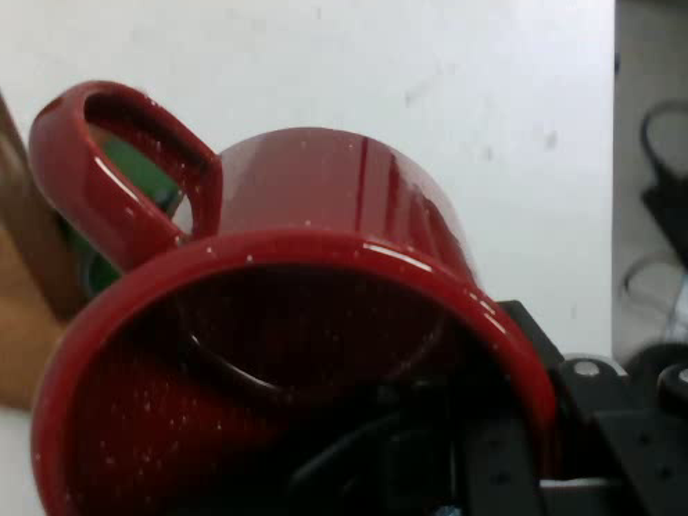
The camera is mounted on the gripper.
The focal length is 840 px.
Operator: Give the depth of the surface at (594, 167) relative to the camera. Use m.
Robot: 0.568
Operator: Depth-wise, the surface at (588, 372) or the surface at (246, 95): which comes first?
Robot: surface at (588, 372)
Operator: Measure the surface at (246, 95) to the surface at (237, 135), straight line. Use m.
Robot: 0.034
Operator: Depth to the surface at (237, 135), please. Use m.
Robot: 0.555
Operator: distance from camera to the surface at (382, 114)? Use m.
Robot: 0.574
